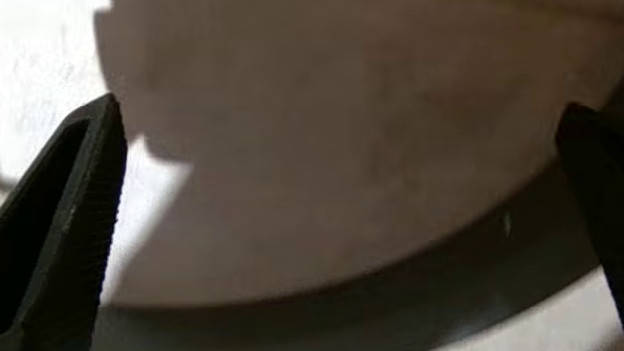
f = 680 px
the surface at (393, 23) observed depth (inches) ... 5
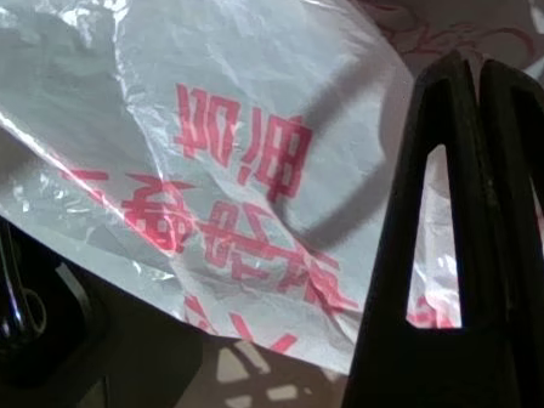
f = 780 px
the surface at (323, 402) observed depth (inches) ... 28
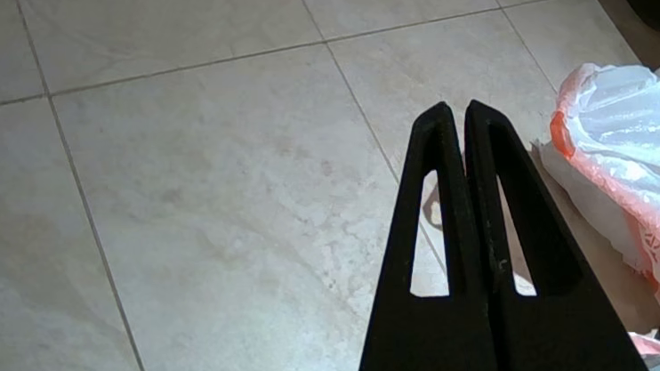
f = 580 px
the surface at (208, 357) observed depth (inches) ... 21
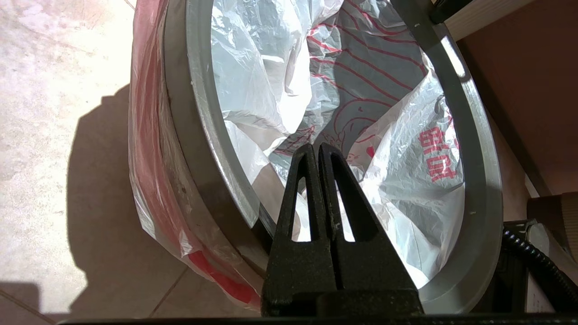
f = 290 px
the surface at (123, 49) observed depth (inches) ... 14
